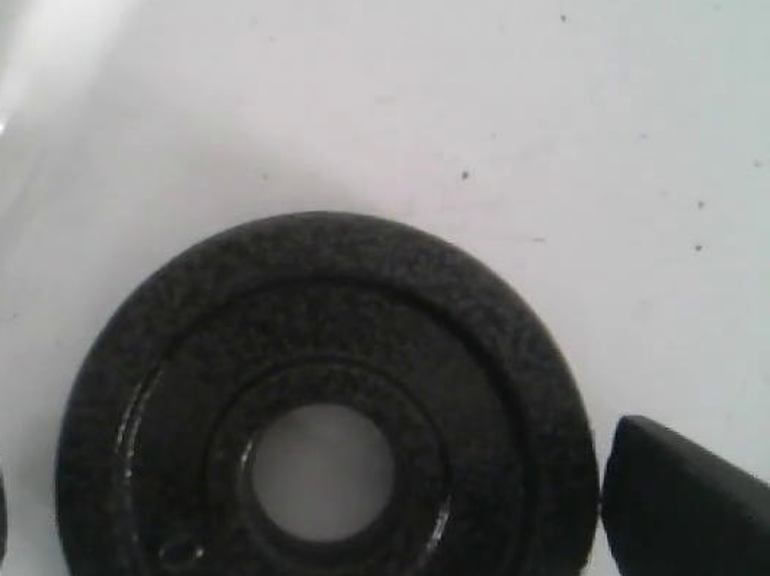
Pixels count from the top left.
Q: Robot, is the black plate near (326, 454) under 1.1 inches from your finger tips?
A: yes
